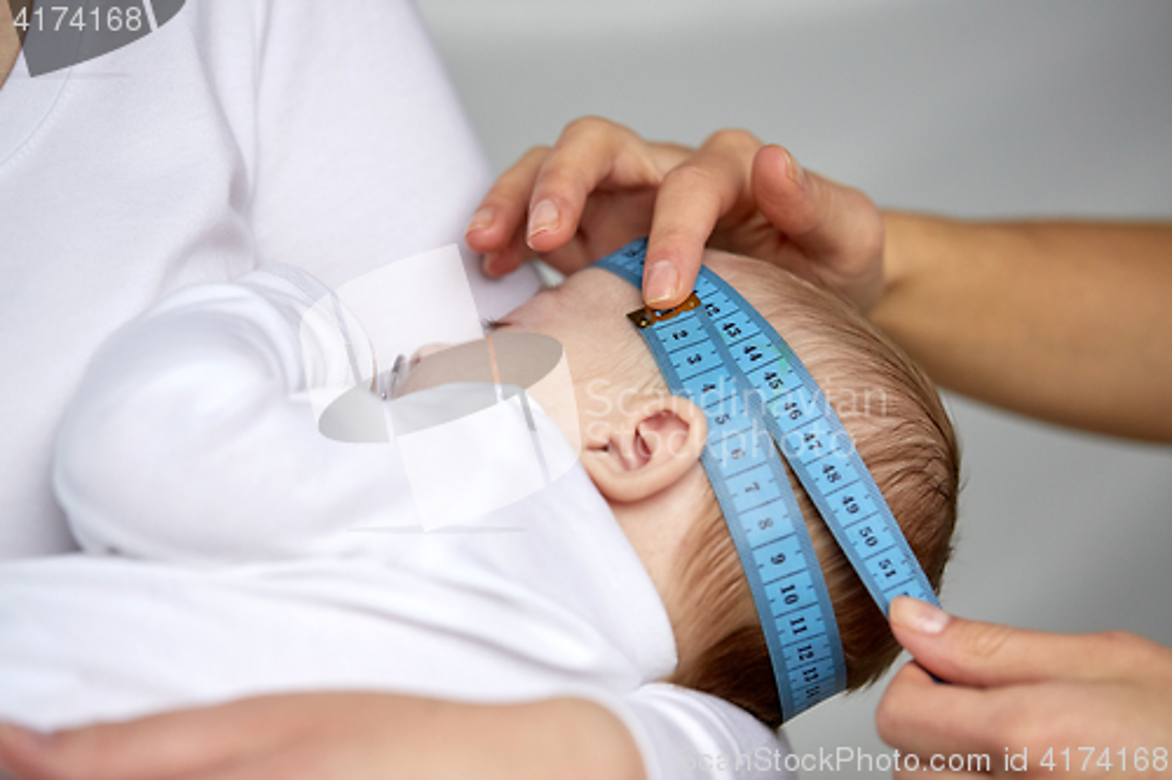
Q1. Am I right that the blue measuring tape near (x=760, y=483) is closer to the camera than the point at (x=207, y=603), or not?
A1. Nope

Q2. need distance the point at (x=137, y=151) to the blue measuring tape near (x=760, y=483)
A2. Around 19.0 cm

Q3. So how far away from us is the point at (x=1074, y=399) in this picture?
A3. Around 45.2 cm

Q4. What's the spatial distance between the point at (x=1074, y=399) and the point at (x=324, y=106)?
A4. Around 28.2 cm

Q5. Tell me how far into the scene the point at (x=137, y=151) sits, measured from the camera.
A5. Around 33.8 cm

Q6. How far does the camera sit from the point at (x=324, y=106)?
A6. Around 39.7 cm

